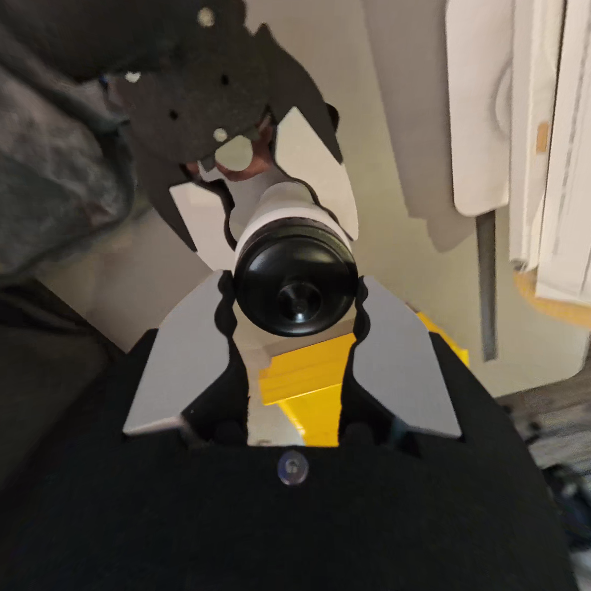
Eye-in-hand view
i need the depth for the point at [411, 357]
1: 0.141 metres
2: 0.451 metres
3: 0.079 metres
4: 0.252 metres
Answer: 3: 0.079 metres
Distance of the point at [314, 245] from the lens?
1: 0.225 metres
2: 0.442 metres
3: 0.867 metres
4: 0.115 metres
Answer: 4: 0.115 metres
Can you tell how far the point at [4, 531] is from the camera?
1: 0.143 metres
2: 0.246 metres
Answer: 2: 0.246 metres
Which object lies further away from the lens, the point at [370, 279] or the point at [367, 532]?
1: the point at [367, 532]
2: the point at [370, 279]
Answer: 2: the point at [370, 279]
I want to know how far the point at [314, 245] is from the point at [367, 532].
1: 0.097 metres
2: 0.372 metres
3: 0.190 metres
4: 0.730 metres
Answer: 1: 0.097 metres
